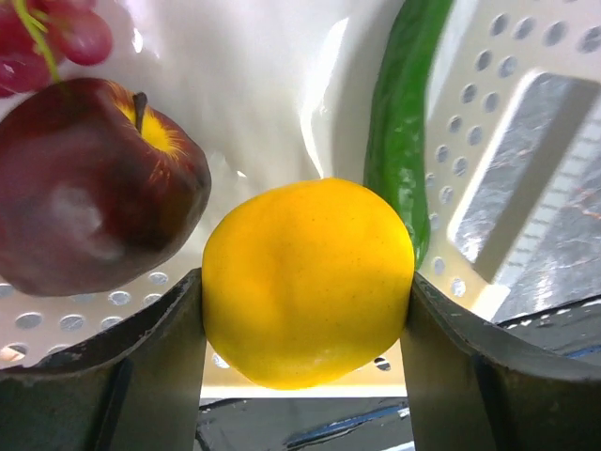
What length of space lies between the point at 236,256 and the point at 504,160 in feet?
0.597

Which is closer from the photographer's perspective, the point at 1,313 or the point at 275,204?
the point at 275,204

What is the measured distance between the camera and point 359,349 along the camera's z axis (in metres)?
0.117

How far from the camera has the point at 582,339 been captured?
339 millimetres

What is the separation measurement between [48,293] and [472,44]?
195mm

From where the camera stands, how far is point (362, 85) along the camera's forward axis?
18.5 centimetres

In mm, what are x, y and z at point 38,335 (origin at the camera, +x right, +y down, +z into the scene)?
(-97, 41, 152)

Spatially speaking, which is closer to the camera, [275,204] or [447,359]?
[447,359]

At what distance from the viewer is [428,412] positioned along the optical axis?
0.334 ft

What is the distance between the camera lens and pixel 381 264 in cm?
11.7

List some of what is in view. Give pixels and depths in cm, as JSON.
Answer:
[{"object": "yellow toy fruit", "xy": [309, 280], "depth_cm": 11.3}, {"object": "dark maroon apple", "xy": [83, 184], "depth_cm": 12.2}, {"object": "green pod", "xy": [396, 122], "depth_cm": 17.0}]

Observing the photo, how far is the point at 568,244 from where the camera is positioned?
277 millimetres

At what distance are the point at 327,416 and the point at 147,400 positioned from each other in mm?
267

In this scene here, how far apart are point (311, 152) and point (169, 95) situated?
0.068 metres

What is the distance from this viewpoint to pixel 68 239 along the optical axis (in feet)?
0.419

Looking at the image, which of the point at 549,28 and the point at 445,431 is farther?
the point at 549,28

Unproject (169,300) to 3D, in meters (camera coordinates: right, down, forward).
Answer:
(-0.035, 0.020, 0.110)

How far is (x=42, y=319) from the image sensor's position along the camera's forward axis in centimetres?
15.6
